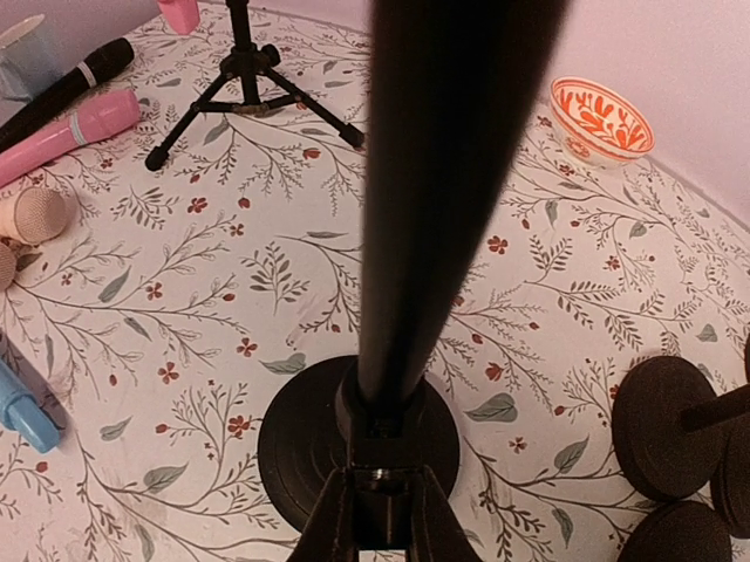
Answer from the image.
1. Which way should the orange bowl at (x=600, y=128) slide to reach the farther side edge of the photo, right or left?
left
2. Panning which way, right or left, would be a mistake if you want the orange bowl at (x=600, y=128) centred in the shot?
left
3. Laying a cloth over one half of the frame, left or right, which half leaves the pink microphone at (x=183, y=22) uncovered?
right
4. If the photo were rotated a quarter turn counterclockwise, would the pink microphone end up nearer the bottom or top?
bottom
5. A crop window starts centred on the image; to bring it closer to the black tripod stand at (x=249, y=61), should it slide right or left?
left
